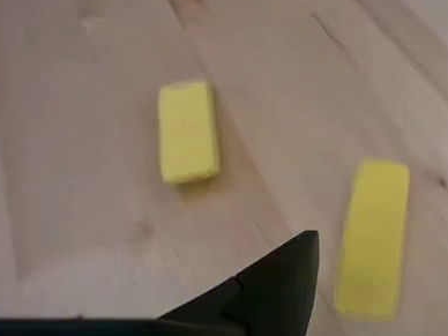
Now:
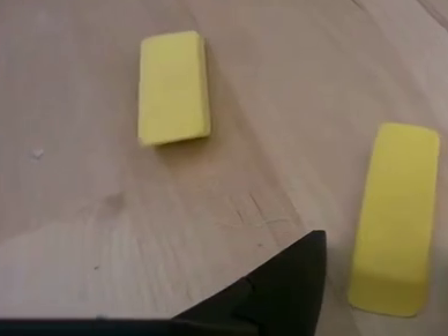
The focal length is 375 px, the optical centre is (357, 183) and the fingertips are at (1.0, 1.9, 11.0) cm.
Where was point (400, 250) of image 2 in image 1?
[375, 266]
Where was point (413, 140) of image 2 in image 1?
[388, 173]
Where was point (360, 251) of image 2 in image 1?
[344, 264]
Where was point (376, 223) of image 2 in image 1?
[358, 241]
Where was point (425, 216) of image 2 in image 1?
[397, 235]
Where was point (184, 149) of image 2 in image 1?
[198, 186]
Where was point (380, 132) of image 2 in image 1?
[361, 167]
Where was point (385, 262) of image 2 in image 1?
[365, 273]
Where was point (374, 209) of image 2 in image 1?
[356, 230]
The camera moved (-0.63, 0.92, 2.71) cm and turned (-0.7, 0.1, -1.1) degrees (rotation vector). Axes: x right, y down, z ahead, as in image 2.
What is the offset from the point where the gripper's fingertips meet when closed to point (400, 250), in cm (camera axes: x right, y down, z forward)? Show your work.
Same point in image 1: (375, 266)
Lens distortion: small
With the camera's turn undone = (375, 266) rotated by (0.7, -0.1, 1.1) degrees = (373, 262)
Parallax in x = 373 - 400 = -27 px
Pixels from centre = 373 - 357 = 16 px
Depth = (focal length × move right - pixels from centre × move ahead) / parallax = (375 × (-0.63) - 16 × 2.71) / (-27) = (-236.25 - 43.36) / (-27) = -279.61 / (-27) = 10.4 cm
Right of the camera = (x - centre x) × depth / focal length = (400 - 357) × 10.4 / 375 = 1.2 cm
Down from the camera = (y - centre y) × depth / focal length = (250 - 183) × 10.4 / 375 = 1.9 cm
From the fingertips = (right, down, depth) - fingertips = (1.2, 1.9, 10.4) - (1.0, 1.9, 11.0) = (0.2, 0.0, -0.6) cm
Between the fingers? yes
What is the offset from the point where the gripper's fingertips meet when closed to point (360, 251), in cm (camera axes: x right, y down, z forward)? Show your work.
Same point in image 1: (344, 264)
Lens distortion: small
With the camera's turn undone = (344, 264) rotated by (0.7, -0.1, 1.1) degrees = (342, 259)
Parallax in x = 342 - 360 = -18 px
Pixels from centre = 342 - 357 = -15 px
Depth = (focal length × move right - pixels from centre × move ahead) / parallax = (375 × (-0.63) - (-15) × 2.71) / (-18) = (-236.25 - (-40.65)) / (-18) = -195.6 / (-18) = 10.9 cm
Right of the camera = (x - centre x) × depth / focal length = (360 - 357) × 10.9 / 375 = 0.1 cm
Down from the camera = (y - centre y) × depth / focal length = (251 - 183) × 10.9 / 375 = 2.0 cm
From the fingertips = (right, down, depth) - fingertips = (0.1, 2.0, 10.9) - (1.0, 1.9, 11.0) = (-0.9, 0.1, -0.1) cm
Between the fingers? yes
